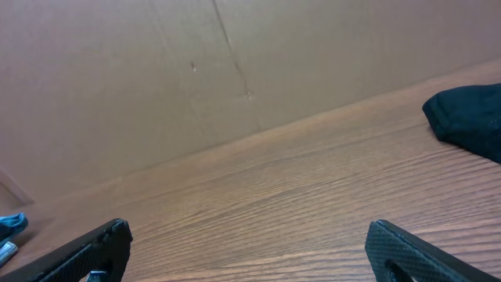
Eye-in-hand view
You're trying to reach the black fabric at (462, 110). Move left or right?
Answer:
right
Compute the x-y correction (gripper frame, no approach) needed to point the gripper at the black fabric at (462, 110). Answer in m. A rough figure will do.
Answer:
right: 0.28 m / down: 0.03 m
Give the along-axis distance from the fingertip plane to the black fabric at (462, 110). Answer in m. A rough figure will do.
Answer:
around 0.25 m
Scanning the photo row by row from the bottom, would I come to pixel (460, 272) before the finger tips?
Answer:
yes
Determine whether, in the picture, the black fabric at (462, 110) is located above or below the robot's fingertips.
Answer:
above
